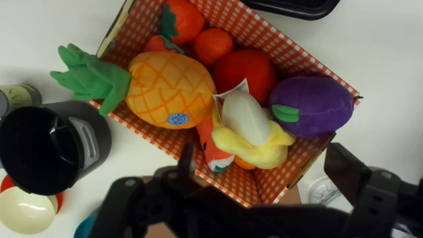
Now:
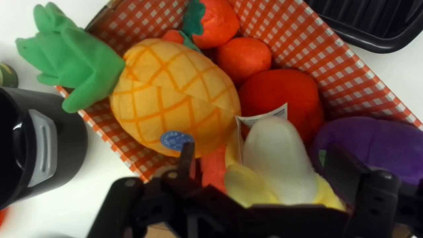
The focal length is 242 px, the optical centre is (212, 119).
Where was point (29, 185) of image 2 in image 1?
[84, 168]
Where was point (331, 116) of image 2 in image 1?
[283, 76]
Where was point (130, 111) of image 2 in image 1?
[143, 106]
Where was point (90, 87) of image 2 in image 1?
[113, 97]
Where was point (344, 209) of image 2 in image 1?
[292, 139]
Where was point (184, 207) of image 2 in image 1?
on the gripper
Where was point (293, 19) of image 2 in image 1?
[240, 16]
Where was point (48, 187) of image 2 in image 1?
[94, 168]
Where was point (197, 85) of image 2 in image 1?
[183, 82]
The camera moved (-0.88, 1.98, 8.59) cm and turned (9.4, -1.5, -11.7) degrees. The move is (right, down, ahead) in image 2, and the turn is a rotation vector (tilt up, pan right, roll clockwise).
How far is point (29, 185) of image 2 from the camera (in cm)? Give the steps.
In image 1: (84, 168)
Lens distortion: small
With the camera's turn undone = (84, 168) rotated by (-9.4, 1.5, 11.7) degrees = (76, 182)
Parallax in x = 76 - 29 = 47 px
Pixels from centre = 76 - 212 = -136 px
Depth = (focal length * move right - pixels from centre * move ahead) / parallax = (242 * (-0.88) - (-136) * 8.59) / 47 = (-212.96 - (-1168.24)) / 47 = 955.28 / 47 = 20.3 cm
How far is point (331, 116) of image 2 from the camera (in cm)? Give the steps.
In image 1: (283, 76)
Lens distortion: small
With the camera's turn undone = (283, 76) rotated by (-9.4, 1.5, 11.7) degrees = (292, 132)
Parallax in x = 292 - 331 = -39 px
Pixels from centre = 292 - 212 = 80 px
Depth = (focal length * move right - pixels from centre * move ahead) / parallax = (242 * (-0.88) - 80 * 8.59) / (-39) = (-212.96 - 687.2) / (-39) = -900.16 / (-39) = 23.1 cm
